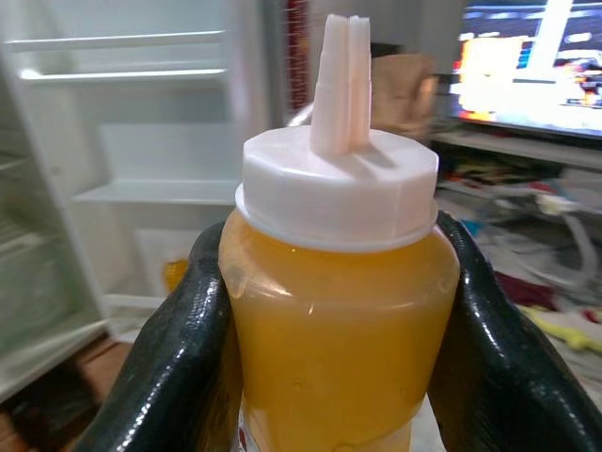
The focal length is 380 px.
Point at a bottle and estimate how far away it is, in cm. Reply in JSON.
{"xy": [340, 268], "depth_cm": 6.0}
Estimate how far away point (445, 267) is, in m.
0.066
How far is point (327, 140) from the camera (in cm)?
6.3
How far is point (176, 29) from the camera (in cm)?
54.6
